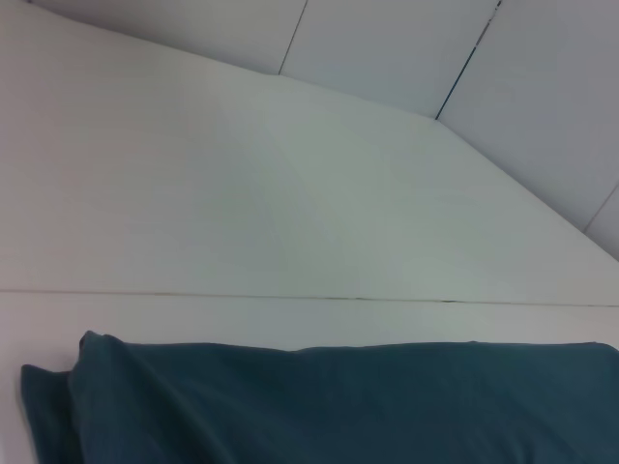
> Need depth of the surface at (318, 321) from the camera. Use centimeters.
45.0
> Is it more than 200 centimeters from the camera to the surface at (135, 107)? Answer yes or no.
no
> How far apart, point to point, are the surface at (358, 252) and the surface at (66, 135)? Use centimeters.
29.1
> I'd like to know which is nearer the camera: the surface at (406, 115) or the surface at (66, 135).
surface at (66, 135)
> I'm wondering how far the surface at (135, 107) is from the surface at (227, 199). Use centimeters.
18.2
